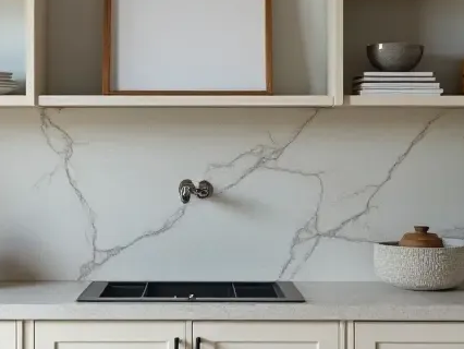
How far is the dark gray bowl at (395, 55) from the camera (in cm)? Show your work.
Endpoints: (366, 53), (423, 53)
Actual size ~ 16.9 cm
Apparent size = 423 - 366 = 57 px
Focal length ~ 1120 px
Distance from the camera = focal length * actual size / apparent size = 1120 * 16.9 / 57 = 332.1 cm
